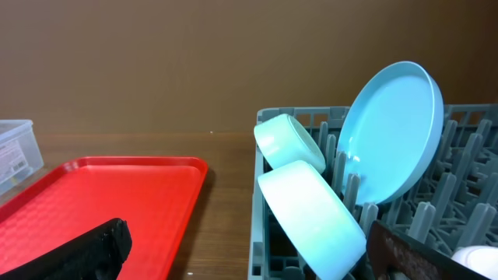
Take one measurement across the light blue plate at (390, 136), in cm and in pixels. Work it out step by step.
Real span ≈ 17.2 cm
Edge pixels: (356, 203), (423, 68)
Apparent span = √((423 − 356)² + (203 − 68)²) = 151 px
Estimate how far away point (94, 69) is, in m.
0.59
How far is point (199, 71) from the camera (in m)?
0.58
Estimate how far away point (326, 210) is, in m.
0.19
